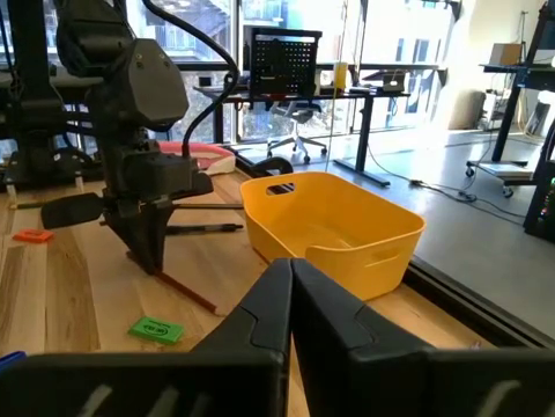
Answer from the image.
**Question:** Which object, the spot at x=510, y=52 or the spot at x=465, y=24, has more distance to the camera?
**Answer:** spot at x=465, y=24

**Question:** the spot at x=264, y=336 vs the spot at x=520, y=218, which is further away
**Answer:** spot at x=520, y=218

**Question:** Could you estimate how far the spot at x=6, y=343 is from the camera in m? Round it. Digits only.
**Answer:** 0.3

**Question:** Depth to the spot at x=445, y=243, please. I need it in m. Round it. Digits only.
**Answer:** 2.4

